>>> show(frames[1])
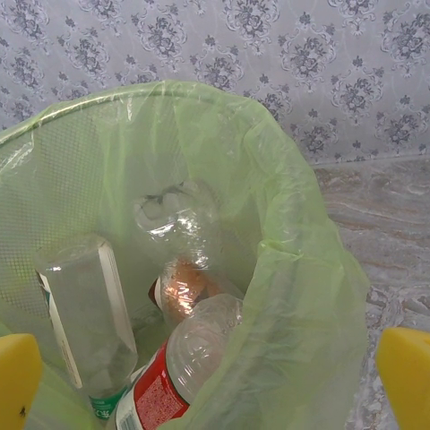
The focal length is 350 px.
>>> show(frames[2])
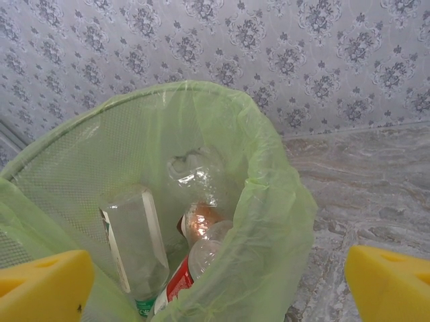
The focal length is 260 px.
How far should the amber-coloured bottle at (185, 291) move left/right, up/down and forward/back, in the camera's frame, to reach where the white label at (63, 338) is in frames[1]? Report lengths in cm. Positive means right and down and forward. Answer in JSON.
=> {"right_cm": -10.3, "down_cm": 3.2, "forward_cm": -4.0}
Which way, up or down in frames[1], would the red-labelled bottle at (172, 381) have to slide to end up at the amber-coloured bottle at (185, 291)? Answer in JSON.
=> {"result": "up"}
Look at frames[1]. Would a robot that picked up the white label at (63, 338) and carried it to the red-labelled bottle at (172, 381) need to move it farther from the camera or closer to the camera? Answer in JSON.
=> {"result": "closer"}
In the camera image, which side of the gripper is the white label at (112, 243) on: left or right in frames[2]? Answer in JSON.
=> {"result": "left"}
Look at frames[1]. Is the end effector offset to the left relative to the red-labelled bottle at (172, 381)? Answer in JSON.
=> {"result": false}
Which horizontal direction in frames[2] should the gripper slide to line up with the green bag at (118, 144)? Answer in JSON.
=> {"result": "left"}
